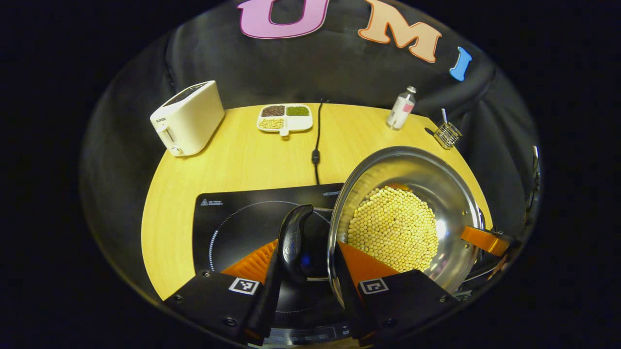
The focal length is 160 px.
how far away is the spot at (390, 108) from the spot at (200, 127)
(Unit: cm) 70.4
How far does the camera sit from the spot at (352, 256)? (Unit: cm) 10.1
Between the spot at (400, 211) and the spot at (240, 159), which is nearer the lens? spot at (400, 211)
